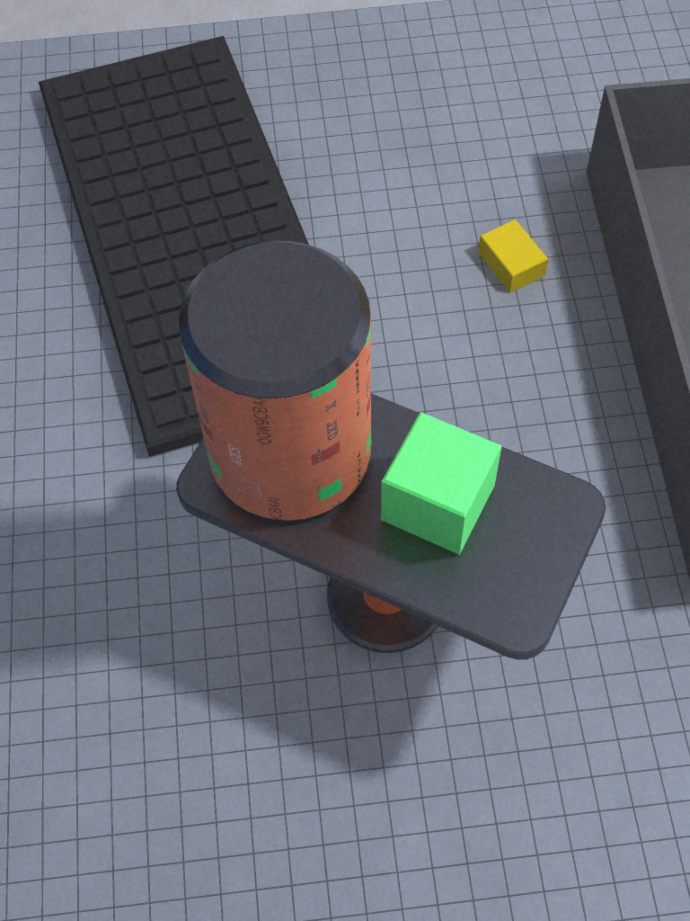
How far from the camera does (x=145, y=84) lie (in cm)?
83.1

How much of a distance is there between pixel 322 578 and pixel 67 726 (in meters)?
0.151

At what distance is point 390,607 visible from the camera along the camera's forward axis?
2.113 feet

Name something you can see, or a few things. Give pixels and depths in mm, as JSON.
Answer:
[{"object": "block", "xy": [512, 255], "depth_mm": 754}, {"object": "keyboard", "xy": [164, 203], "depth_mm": 779}]

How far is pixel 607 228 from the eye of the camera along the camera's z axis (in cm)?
76.6

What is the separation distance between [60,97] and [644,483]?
1.492ft

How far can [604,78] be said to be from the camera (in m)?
0.848

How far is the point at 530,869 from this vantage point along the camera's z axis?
23.42 inches

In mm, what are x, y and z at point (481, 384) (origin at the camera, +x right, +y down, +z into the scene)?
(80, -44, 729)

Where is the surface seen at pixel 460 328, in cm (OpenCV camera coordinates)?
(6.9, -7.9, 74.9)

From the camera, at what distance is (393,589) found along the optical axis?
0.539 m

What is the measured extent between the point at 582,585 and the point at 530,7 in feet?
1.455

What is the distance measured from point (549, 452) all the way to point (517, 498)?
0.503ft

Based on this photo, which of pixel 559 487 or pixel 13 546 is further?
pixel 13 546

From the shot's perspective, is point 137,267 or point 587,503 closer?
point 587,503

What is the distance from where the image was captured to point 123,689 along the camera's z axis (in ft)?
2.108

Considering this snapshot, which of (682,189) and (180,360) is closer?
(180,360)

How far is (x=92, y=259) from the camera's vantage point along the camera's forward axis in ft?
2.505
